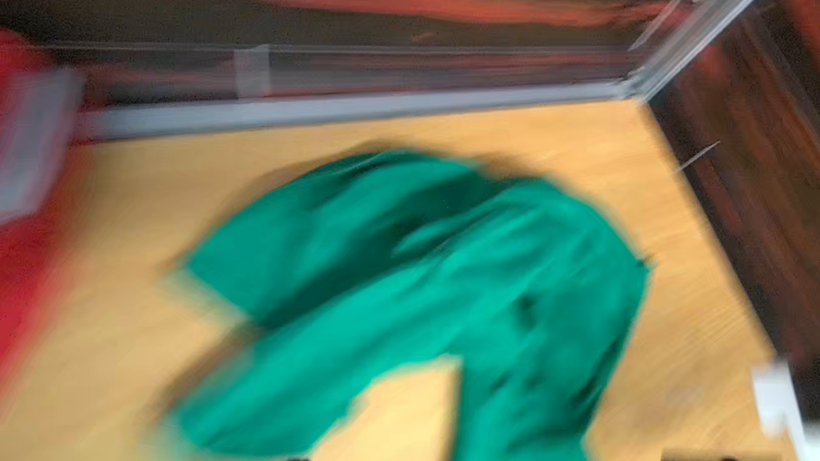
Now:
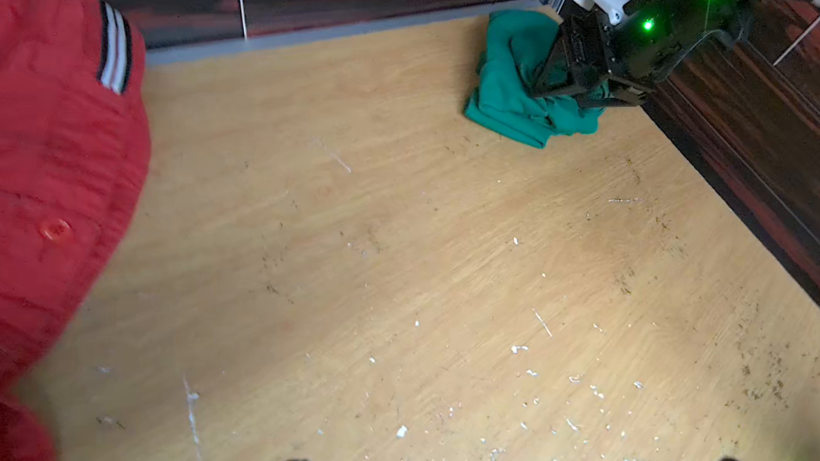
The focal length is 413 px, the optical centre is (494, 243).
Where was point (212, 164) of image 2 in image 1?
[149, 304]
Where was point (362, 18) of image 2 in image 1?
[407, 89]
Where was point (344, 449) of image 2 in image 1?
out of view
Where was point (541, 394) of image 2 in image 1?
out of view
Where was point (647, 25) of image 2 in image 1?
moved
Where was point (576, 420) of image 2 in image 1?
out of view
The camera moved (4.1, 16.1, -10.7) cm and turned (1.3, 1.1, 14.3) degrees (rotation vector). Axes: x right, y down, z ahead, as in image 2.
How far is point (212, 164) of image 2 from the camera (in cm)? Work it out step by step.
Same point in image 1: (149, 304)
Lens distortion: small
With the camera's turn undone = (149, 304) rotated by (-1.3, -1.1, -14.3) degrees = (161, 401)
Shift in y = 401 - 164 = 237 px
Pixels from centre = 401 - 243 = 158 px
Depth = (focal length · move down - pixels from centre · move ahead) / shift = (413 · 16.1 - 158 · (-10.7)) / 237 = (6649.3 - (-1690.6)) / 237 = 8339.9 / 237 = 35.2 cm
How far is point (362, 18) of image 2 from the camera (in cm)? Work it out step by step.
Same point in image 1: (407, 89)
Lens distortion: small, but non-square pixels can throw off triangulation
Depth by eye ≈ 52.9 cm
